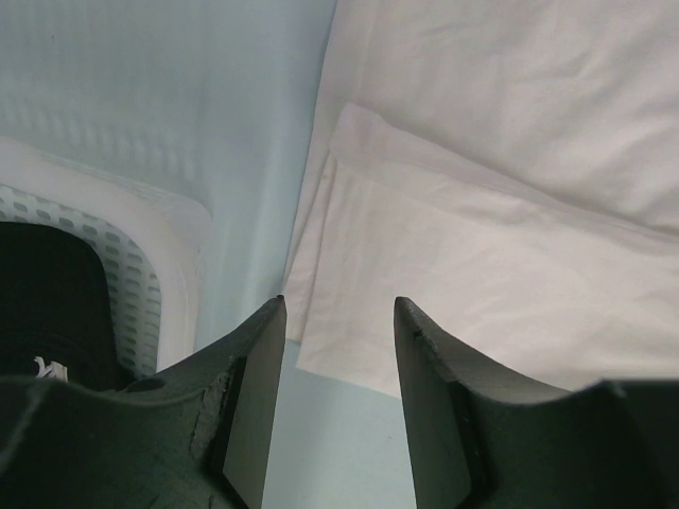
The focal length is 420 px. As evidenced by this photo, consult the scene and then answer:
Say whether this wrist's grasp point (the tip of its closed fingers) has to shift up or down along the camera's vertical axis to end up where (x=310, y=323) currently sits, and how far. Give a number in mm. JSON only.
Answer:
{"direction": "down", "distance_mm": 25}

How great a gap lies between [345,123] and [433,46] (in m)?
0.059

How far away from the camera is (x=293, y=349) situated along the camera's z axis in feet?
0.929

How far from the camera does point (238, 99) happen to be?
23.0 cm

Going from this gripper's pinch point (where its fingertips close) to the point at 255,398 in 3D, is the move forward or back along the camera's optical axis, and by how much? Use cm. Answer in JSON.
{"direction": "back", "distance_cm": 5.0}

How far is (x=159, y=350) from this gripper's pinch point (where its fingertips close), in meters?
0.072

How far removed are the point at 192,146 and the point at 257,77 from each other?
57 millimetres

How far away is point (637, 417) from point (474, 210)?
181 millimetres

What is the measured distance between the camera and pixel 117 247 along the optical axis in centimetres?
26.8

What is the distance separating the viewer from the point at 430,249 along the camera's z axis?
238mm

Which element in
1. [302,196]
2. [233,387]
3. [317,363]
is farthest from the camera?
[317,363]

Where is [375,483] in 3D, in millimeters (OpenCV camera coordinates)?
(25, 174, 318)

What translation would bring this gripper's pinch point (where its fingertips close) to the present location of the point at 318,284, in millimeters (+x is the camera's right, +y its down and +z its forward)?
(-13, -1, 109)

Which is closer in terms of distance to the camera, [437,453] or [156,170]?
[437,453]

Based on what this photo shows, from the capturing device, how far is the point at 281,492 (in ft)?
1.115

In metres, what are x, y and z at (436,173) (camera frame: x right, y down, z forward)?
(0.045, -0.041, 0.201)

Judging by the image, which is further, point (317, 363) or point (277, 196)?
point (317, 363)

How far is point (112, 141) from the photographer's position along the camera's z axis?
0.251 meters

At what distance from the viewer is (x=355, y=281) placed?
0.253m

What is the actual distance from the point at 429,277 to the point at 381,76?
11.3 centimetres

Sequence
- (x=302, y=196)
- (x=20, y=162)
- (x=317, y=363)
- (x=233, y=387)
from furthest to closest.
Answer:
(x=317, y=363)
(x=302, y=196)
(x=20, y=162)
(x=233, y=387)

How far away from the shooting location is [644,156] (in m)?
0.198

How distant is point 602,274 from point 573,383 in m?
0.075

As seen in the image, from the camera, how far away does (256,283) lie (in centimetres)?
27.2

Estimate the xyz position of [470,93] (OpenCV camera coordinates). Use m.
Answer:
(0.064, -0.083, 0.208)

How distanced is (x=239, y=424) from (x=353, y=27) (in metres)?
0.195

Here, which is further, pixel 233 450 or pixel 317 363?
pixel 317 363
